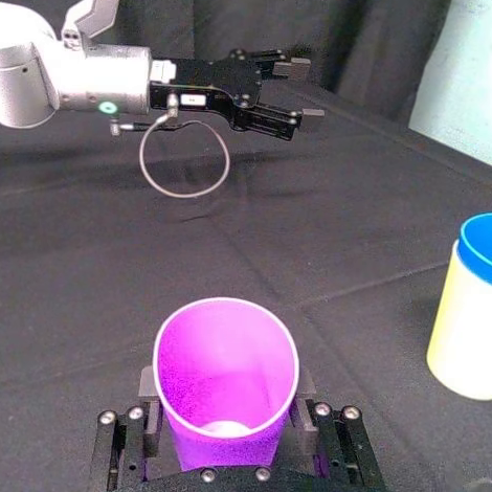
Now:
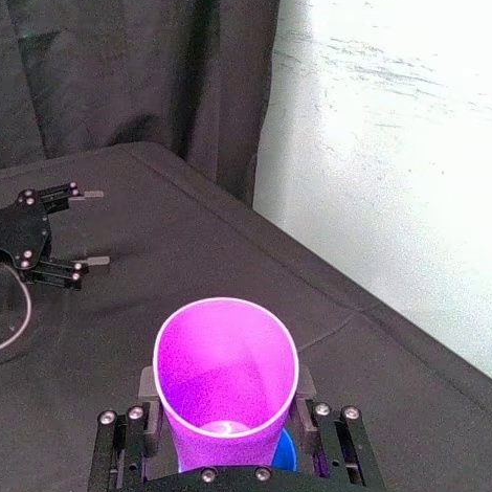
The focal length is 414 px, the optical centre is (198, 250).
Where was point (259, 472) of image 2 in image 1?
on the gripper
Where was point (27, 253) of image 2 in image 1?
[245, 96]
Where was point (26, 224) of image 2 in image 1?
[241, 74]
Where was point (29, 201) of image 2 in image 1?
[241, 57]
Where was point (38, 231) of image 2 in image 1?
[253, 81]
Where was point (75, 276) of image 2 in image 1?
[292, 121]
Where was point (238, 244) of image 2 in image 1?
[411, 158]
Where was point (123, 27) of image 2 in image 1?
out of view
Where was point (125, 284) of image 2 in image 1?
[297, 176]
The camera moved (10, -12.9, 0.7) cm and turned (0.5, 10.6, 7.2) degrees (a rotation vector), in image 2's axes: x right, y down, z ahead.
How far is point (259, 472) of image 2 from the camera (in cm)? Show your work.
Match in image 1: it moves with the camera, so can't triangulate
Estimated depth ≈ 12.0 cm
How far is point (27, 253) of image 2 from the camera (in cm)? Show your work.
Match in image 1: (245, 96)
Lens distortion: small
Without the rotation = (245, 96) rotated by (-0.5, -10.6, -7.2) degrees = (149, 100)
Shift in y = 100 - 253 = -153 px
Pixels from centre = 100 - 250 = -150 px
Depth = (focal length × move down - pixels from centre × move ahead) / shift = (414 × (-12.9) - (-150) × 0.7) / (-153) = (-5340.6 - (-105)) / (-153) = -5235.6 / (-153) = 34.2 cm
